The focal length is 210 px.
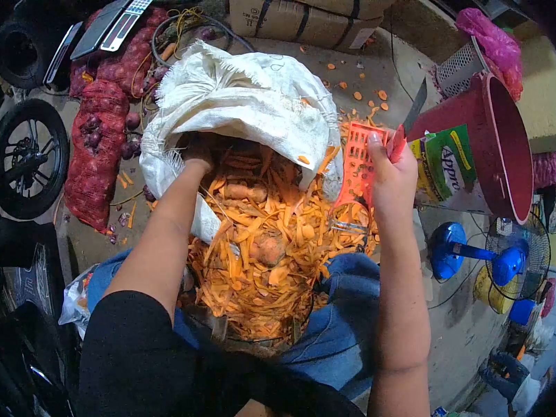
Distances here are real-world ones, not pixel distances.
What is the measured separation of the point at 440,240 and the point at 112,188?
1497 mm

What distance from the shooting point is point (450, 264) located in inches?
33.49

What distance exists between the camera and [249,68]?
1.328 feet

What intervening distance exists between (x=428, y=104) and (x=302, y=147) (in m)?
1.027

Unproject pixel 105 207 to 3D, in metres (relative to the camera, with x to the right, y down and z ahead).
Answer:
(-0.667, -0.009, 0.629)

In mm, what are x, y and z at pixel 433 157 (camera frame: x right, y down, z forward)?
(474, -158, 512)

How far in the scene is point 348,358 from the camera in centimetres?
27.3

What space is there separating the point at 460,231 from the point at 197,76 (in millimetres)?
1340

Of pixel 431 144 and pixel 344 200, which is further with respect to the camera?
pixel 431 144

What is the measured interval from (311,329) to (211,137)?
57.1 centimetres

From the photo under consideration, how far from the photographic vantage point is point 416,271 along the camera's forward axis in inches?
7.80

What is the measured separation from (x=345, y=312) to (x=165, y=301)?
304 millimetres

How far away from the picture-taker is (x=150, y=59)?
0.630m

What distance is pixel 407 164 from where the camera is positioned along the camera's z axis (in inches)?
7.51

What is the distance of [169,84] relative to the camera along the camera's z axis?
0.405m

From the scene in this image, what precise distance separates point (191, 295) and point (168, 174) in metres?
0.488

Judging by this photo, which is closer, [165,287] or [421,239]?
[165,287]

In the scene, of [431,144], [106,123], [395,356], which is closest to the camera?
[395,356]

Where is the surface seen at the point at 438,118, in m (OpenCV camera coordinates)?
(0.558, -0.314, 0.537)

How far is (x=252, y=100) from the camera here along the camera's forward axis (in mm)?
363

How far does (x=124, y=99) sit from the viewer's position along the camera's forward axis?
57.6 cm

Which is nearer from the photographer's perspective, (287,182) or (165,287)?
(165,287)

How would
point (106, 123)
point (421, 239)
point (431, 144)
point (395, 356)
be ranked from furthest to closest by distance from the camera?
point (421, 239) → point (106, 123) → point (431, 144) → point (395, 356)
